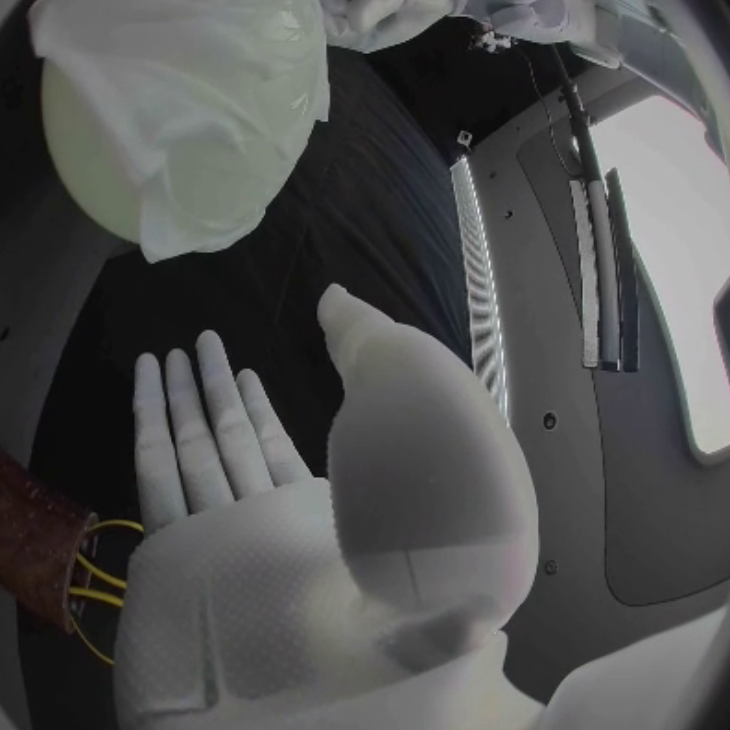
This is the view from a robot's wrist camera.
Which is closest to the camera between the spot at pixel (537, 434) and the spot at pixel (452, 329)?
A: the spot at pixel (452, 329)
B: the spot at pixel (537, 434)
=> B
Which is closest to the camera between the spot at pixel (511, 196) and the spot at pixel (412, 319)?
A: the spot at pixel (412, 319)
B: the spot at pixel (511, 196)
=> A
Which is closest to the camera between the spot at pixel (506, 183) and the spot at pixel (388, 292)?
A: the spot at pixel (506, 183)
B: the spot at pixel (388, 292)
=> B
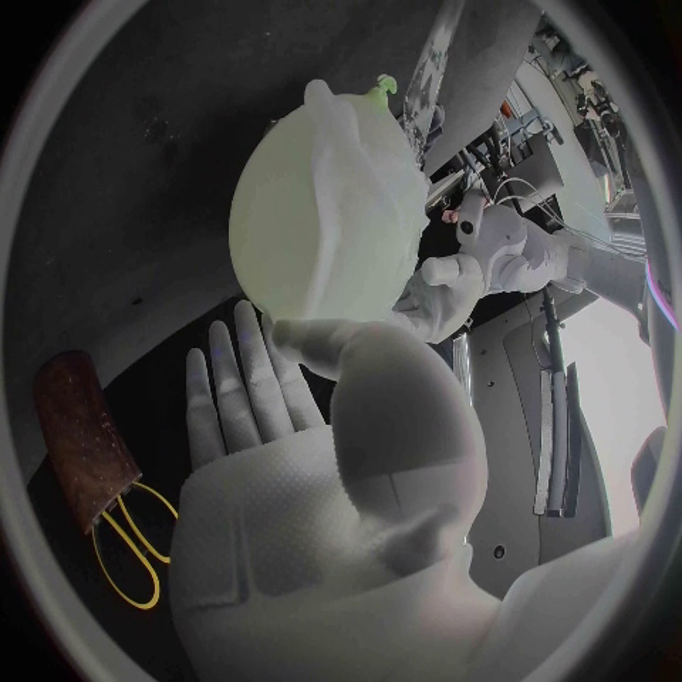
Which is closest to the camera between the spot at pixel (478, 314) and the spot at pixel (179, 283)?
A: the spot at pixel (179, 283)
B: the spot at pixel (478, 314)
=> A
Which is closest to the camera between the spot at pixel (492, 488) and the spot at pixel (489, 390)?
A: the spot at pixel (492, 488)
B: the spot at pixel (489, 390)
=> A
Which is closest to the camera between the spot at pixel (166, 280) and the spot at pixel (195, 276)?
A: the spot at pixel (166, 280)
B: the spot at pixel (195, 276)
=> A
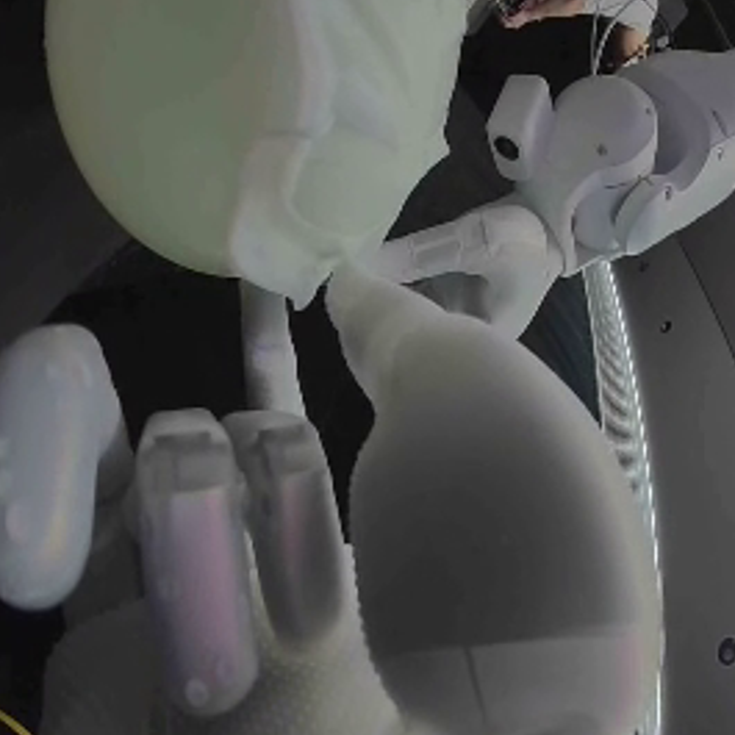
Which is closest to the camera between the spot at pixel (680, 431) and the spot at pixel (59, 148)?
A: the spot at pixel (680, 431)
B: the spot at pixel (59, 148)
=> B
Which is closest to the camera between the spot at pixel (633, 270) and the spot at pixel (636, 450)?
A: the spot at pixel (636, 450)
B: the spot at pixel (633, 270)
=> A
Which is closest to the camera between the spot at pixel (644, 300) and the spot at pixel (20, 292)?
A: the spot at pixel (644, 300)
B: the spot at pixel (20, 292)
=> B
